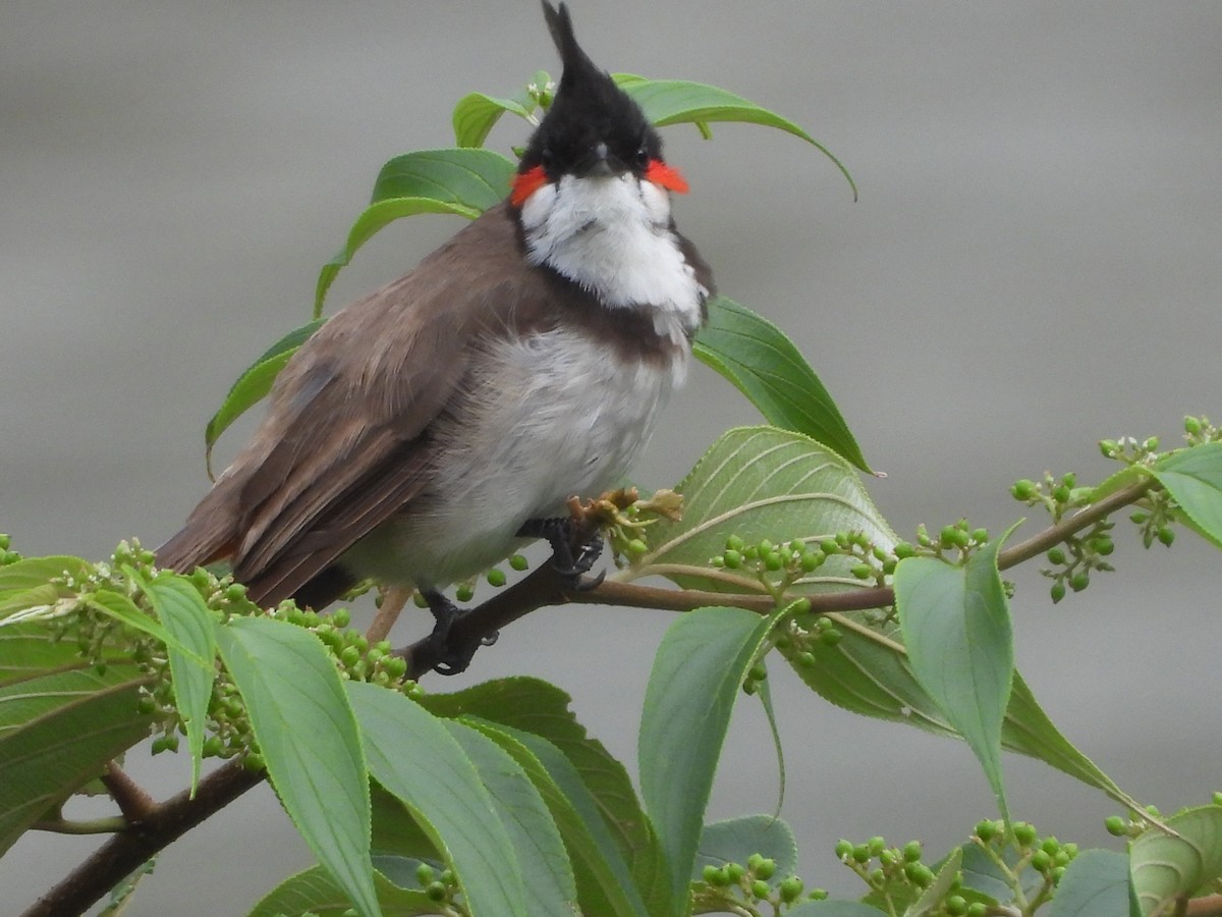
Q: Can you measure the branch at (688, 601) to the green leaf at (960, 647)?
A: 7.0 centimetres
